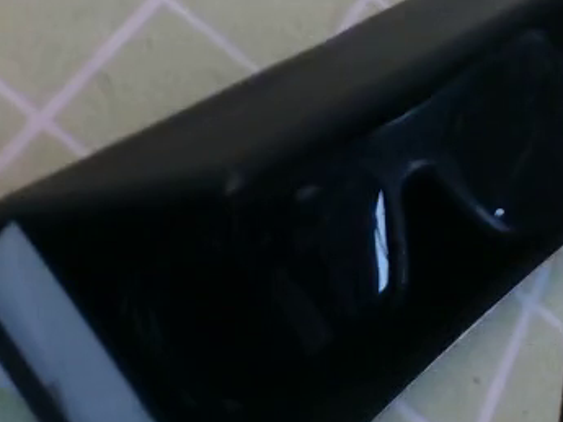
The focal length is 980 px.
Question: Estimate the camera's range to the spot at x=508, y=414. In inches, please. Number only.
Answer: 9

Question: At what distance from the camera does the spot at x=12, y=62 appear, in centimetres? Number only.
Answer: 20

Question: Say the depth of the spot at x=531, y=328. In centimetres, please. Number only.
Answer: 24

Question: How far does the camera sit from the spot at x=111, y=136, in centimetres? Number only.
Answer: 21

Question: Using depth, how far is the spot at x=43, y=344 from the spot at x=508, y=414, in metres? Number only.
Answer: 0.11

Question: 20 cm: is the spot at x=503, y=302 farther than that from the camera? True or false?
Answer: true

